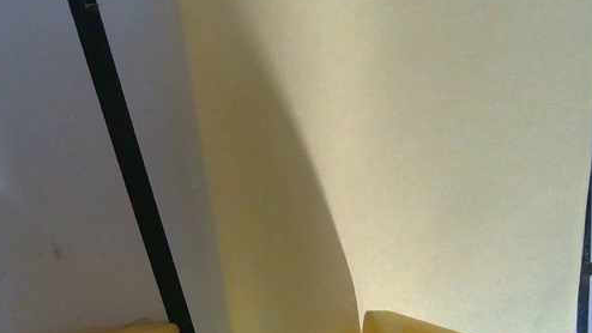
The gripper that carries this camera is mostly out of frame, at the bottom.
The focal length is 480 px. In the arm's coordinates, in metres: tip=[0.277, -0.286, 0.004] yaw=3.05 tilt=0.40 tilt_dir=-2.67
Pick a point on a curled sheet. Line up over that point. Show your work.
Curled sheet: pixel (393, 28)
Going straight down, the gripper lands at: (263, 332)
Error right in the image ~ 0.025 m
Error up in the image ~ 0.058 m
Image right, in the arm's axes = (cos(yaw), sin(yaw)) = (cos(3.05), sin(3.05)) = (-0.996, 0.091)
Image up, in the arm's axes = (-sin(yaw), cos(yaw)) = (-0.091, -0.996)
Move = error right * image right + error up * image up = 0.025 * (-0.996, 0.091) + 0.058 * (-0.091, -0.996) = (-0.030, -0.055) m
New position = tip + move = (0.277, -0.286) + (-0.030, -0.055) = (0.247, -0.341) m
Distance to move = sqrt((-0.030)**2 + (-0.055)**2) = 0.063 m
Lined up already (within 0.02 m)? 0.063 >= 0.02, so no
